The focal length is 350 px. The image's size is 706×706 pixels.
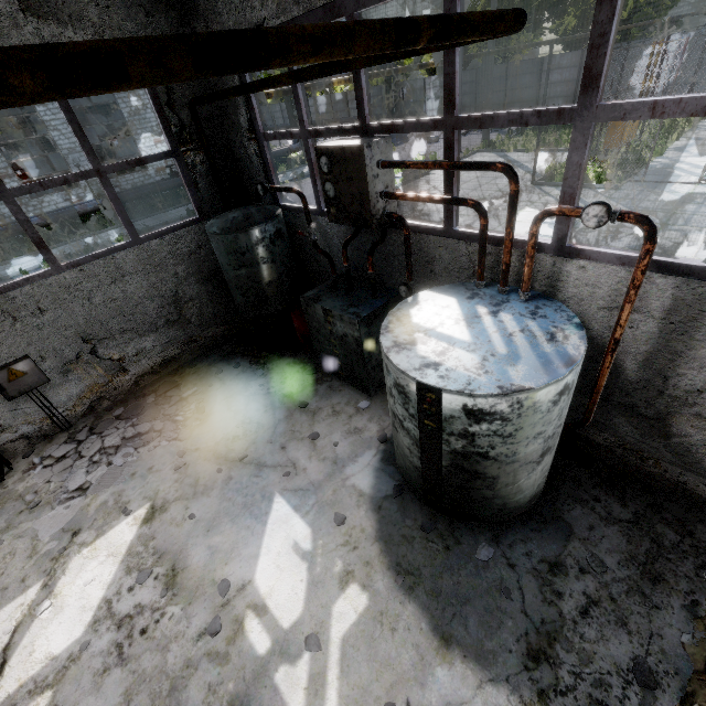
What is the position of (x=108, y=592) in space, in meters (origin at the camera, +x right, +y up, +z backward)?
(-2.93, -2.88, -4.23)

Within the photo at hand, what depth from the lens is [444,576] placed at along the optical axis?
12.5 feet

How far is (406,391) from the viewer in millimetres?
3441

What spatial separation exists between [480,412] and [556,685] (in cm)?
244

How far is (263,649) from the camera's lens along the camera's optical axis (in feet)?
11.7

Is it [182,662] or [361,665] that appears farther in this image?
[182,662]

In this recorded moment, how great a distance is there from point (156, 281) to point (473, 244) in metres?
5.95

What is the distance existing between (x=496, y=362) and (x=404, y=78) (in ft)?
158

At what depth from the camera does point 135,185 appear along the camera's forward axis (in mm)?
25422

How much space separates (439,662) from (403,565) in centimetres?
88

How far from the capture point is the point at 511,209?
3520mm

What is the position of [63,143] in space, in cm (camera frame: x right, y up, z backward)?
(-1816, 1311, -2214)

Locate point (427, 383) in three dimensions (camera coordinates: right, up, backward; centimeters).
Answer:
(66, -27, -313)

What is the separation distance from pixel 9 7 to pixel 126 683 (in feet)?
26.7

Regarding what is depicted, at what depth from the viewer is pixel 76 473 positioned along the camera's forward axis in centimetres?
578

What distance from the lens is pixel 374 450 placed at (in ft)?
17.2

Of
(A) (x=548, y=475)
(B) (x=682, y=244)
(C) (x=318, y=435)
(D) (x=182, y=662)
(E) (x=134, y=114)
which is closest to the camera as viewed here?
(D) (x=182, y=662)

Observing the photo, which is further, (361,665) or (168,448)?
(168,448)

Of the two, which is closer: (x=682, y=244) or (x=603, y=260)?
(x=603, y=260)

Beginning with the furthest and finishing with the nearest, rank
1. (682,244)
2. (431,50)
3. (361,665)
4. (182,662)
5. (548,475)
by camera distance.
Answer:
(682,244), (548,475), (182,662), (361,665), (431,50)

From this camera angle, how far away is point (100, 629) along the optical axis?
3.93 m

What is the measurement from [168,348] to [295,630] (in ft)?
19.5

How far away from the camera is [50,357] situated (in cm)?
618
